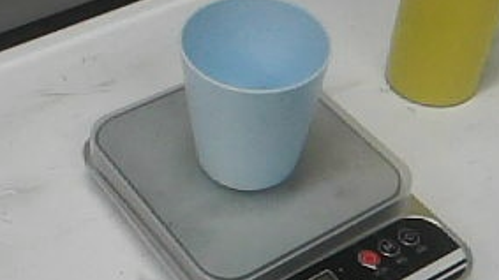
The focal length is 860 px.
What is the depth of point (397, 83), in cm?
58.4
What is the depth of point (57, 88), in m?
0.579
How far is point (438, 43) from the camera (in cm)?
54.5
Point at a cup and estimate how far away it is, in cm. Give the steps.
Location: (256, 51)
Endpoints: (186, 93), (320, 93)
Size in pixels = 320 - 186 = 134 px
True size ≈ 6.6 cm
Depth = focal length · true size / size in pixels = 860 · 6.6 / 134 = 42.4 cm
